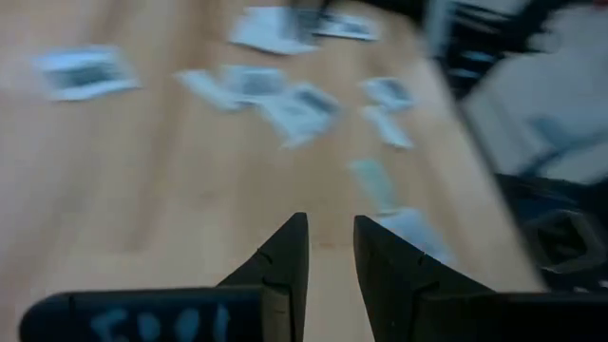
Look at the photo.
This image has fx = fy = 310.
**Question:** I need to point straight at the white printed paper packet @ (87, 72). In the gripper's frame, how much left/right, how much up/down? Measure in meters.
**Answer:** It's 0.18 m left and 0.05 m up in the gripper's frame.

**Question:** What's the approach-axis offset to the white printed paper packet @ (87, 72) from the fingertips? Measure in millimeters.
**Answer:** Approximately 154 mm.

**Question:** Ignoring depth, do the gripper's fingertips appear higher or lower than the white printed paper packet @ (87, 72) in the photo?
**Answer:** The gripper's fingertips are lower in the photo.

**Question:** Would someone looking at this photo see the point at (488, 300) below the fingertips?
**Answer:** Yes.

